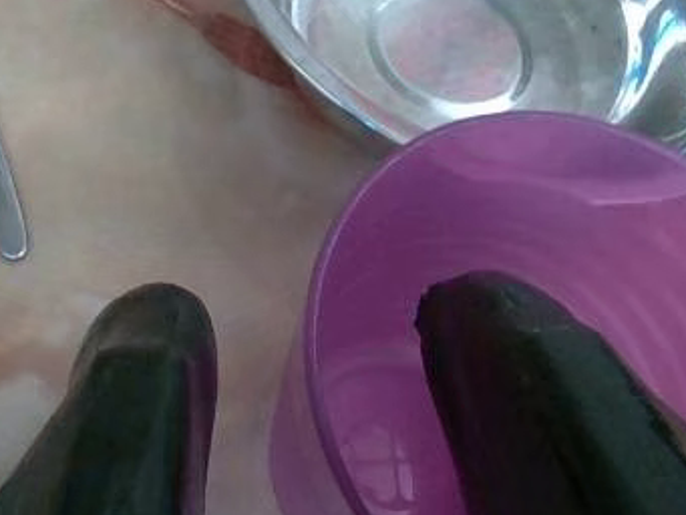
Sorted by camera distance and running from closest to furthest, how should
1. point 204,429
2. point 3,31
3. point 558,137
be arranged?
point 204,429
point 558,137
point 3,31

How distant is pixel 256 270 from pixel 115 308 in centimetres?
10.9

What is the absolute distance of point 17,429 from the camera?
167 mm

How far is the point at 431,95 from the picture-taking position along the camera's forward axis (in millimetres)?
226

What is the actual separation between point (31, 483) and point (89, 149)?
5.75 inches

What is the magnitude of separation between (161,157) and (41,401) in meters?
0.067

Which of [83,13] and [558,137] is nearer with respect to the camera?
[558,137]

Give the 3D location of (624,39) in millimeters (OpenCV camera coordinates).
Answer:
(78, -61, 237)

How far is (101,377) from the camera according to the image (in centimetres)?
7.0

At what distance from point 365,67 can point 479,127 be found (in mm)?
107

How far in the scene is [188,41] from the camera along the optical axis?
21.4cm

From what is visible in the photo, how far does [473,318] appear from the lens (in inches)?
3.54

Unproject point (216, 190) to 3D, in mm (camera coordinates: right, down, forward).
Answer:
(-32, -17, 200)

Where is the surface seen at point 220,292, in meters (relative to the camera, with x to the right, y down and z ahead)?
(-0.029, 0.008, 0.190)

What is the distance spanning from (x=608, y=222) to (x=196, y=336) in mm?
91

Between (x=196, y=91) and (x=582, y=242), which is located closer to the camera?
(x=582, y=242)

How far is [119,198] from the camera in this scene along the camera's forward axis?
193 millimetres

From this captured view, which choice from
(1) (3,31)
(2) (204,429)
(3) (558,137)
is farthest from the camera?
(1) (3,31)

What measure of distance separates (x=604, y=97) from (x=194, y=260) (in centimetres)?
12.3

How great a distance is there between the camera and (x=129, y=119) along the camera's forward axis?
0.660ft

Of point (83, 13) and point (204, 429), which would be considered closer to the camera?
point (204, 429)

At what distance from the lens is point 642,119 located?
22.5cm

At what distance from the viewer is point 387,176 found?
0.118 m
